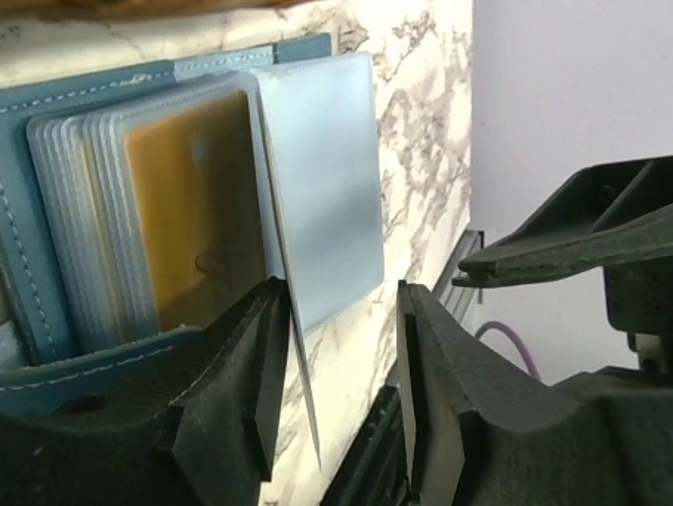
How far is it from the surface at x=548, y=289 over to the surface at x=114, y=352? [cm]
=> 59.8 cm
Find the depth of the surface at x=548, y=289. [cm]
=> 64.1 cm
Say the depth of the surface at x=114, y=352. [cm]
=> 11.3 cm
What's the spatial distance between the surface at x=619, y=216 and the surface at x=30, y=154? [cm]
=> 15.1 cm
